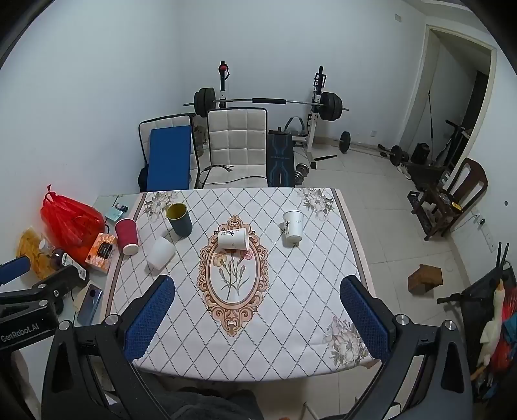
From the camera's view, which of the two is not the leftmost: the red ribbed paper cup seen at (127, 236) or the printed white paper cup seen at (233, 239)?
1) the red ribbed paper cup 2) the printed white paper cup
2
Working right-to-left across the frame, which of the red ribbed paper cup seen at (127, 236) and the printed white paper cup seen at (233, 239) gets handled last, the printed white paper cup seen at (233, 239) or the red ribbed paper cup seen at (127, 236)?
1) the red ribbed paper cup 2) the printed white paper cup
1
